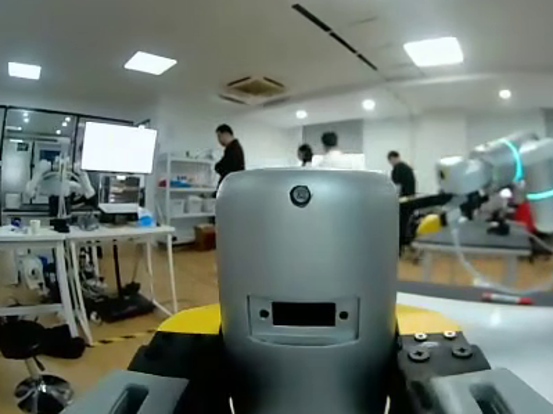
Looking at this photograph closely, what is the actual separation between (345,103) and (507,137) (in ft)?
14.875

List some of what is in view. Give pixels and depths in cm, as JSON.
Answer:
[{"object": "probe", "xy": [308, 297], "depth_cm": 7.0}]

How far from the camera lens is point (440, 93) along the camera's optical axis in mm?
3718

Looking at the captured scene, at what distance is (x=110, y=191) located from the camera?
6.496ft

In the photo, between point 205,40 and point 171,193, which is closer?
point 205,40

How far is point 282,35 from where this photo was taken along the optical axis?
2723 millimetres

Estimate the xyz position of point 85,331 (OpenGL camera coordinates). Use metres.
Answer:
(-1.316, -0.861, -1.552)

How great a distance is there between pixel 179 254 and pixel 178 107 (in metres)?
2.519

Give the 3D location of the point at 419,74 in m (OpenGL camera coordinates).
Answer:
(1.911, 1.801, -3.351)

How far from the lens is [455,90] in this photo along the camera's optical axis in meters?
3.513

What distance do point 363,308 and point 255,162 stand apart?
228.07 inches

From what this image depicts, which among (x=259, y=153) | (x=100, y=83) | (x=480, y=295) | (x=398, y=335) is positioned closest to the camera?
(x=398, y=335)

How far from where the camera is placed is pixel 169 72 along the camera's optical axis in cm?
364.6

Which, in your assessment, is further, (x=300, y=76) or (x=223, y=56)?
(x=300, y=76)

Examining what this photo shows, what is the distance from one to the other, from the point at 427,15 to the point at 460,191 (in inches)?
100.24

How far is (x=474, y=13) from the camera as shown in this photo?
176.7 cm

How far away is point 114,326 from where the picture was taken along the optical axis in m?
1.850

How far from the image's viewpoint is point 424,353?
0.210 ft
